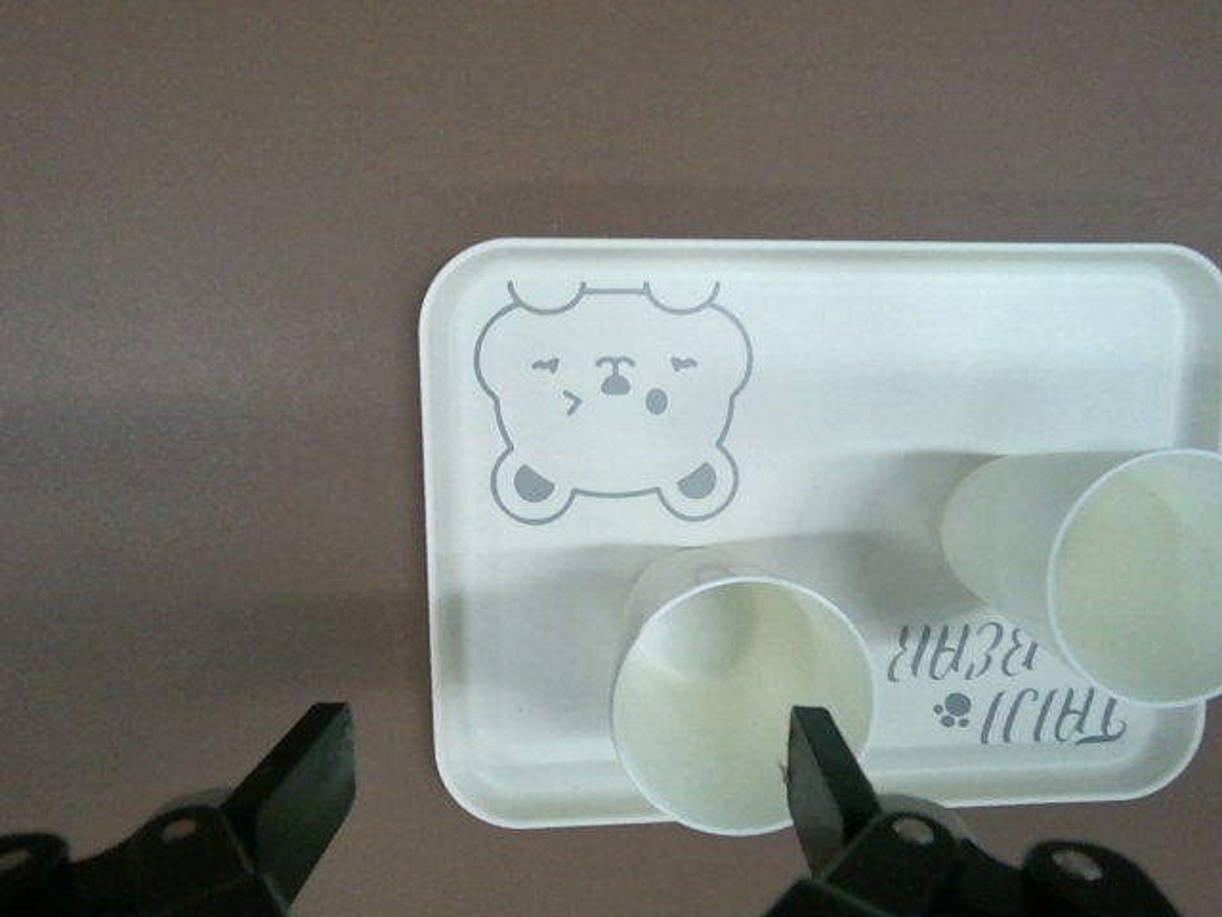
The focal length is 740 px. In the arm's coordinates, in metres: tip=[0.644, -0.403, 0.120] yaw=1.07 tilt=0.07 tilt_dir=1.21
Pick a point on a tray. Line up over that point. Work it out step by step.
Tray: at (858, 325)
Where the gripper would land: (568, 604)
Gap right in the picture ≈ 0.113 m
Gap up in the picture ≈ 0.104 m
Picture right, in the arm's axes = (cos(yaw), sin(yaw)) = (cos(1.07), sin(1.07)) = (0.480, 0.877)
Picture up, in the arm's axes = (-sin(yaw), cos(yaw)) = (-0.877, 0.480)
Move = gap right · picture right + gap up · picture up = 0.113 · (0.480, 0.877) + 0.104 · (-0.877, 0.480) = (-0.037, 0.149) m
Target = tip + move = (0.644, -0.403) + (-0.037, 0.149) = (0.607, -0.254) m
Length of the move = √((-0.037)² + 0.149²) = 0.154 m
Lined up already (within 0.02 m)? 0.154 ≥ 0.02, so no
